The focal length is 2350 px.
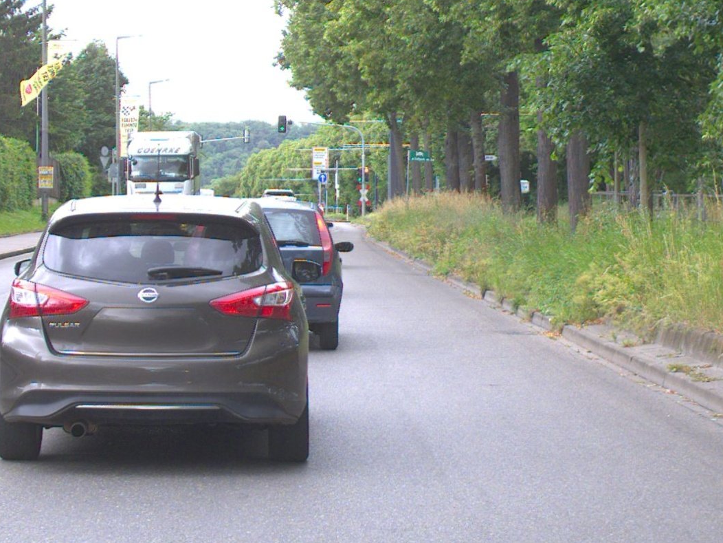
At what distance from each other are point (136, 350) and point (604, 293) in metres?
14.3

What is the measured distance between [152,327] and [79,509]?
134 centimetres

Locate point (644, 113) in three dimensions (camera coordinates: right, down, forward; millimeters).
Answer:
(3973, -2205, 33160)

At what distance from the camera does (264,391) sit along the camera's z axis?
12512 millimetres

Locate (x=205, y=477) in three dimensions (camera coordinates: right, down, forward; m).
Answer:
(-0.85, 1.12, 12.93)

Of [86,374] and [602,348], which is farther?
[602,348]

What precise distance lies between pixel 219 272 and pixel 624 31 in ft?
69.4

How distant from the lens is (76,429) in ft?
41.2

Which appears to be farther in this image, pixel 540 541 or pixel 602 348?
pixel 602 348

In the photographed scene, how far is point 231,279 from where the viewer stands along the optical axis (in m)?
12.6

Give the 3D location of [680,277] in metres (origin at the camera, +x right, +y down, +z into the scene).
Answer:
(3.21, 0.06, 23.74)

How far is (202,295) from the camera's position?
1263cm

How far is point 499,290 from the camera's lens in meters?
36.6

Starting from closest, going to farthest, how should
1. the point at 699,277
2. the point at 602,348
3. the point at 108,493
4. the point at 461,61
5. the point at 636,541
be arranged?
the point at 636,541 → the point at 108,493 → the point at 699,277 → the point at 602,348 → the point at 461,61

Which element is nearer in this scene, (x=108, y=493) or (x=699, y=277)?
(x=108, y=493)

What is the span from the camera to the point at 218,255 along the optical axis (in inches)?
501

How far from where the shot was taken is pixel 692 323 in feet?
72.0

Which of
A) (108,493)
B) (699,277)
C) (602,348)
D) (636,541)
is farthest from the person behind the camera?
(602,348)

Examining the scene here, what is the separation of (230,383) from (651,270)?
41.8 ft

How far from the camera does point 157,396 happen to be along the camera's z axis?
12.4m

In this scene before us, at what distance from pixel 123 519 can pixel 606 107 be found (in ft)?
79.4

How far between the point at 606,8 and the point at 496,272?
7.11 m

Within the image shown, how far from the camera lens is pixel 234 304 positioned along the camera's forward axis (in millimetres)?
12624
